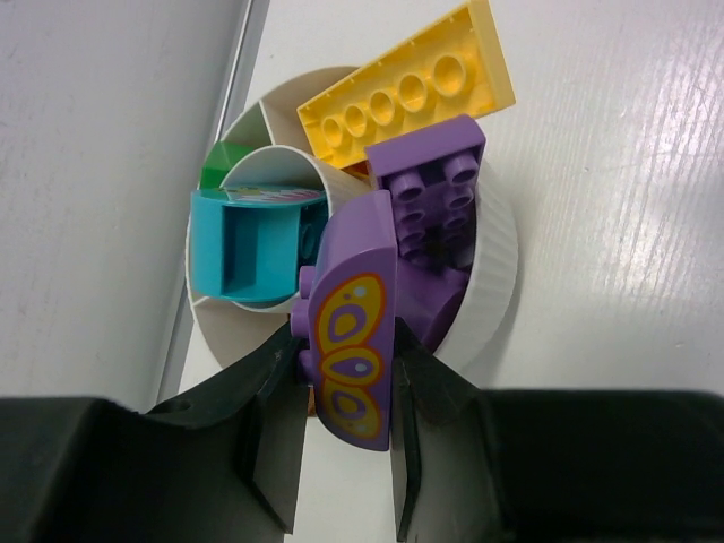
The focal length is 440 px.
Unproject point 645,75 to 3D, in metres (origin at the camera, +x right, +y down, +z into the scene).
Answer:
(0.134, -0.096, 0.208)

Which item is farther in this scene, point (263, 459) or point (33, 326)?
point (33, 326)

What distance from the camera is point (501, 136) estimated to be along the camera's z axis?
0.790ft

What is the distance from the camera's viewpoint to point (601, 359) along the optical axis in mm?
207

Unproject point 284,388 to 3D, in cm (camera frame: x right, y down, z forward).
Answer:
(-1.7, 2.3, 9.3)

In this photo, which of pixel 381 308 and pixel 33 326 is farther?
pixel 33 326

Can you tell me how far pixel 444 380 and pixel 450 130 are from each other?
75mm

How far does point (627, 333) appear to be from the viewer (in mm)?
203

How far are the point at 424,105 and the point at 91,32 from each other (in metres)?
0.297

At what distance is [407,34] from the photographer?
0.909ft

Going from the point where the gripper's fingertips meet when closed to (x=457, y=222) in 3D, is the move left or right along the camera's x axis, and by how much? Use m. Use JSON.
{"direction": "right", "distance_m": 0.039}

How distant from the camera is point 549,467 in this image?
0.100 ft

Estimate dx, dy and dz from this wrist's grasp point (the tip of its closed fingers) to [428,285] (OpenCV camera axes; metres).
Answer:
(0.029, -0.013, 0.015)

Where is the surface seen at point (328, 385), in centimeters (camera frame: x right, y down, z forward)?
(-0.9, 2.6, 10.7)

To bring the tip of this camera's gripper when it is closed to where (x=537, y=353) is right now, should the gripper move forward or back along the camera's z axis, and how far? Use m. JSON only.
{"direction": "forward", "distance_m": 0.073}

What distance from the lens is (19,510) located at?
0.029 meters

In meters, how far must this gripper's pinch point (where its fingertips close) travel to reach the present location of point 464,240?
0.055

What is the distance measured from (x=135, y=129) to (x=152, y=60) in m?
0.057

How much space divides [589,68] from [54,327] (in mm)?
401

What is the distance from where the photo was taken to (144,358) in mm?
399

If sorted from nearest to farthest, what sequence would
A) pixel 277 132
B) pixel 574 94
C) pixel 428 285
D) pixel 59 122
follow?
pixel 428 285 → pixel 277 132 → pixel 574 94 → pixel 59 122

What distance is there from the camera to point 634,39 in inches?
8.34

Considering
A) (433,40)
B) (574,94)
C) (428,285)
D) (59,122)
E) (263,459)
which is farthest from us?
(59,122)

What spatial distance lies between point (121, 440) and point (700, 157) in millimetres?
241

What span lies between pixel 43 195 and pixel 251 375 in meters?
0.312

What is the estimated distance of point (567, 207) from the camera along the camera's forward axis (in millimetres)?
221
